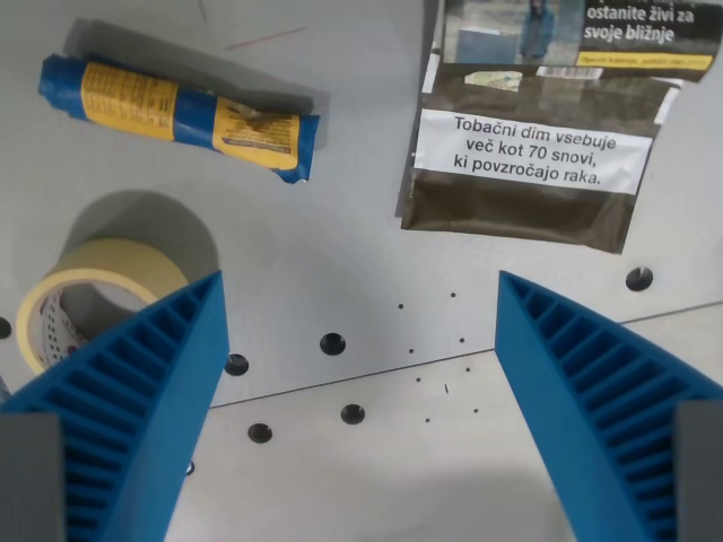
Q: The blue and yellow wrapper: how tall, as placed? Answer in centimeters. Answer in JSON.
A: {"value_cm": 3.4}
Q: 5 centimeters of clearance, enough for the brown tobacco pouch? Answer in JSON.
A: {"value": false}
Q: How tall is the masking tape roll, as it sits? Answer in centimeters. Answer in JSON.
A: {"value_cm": 5.6}
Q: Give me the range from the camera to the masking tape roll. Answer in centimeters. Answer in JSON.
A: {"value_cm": 42.4}
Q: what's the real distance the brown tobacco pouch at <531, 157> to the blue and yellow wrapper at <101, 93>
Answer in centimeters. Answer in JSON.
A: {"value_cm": 24.8}
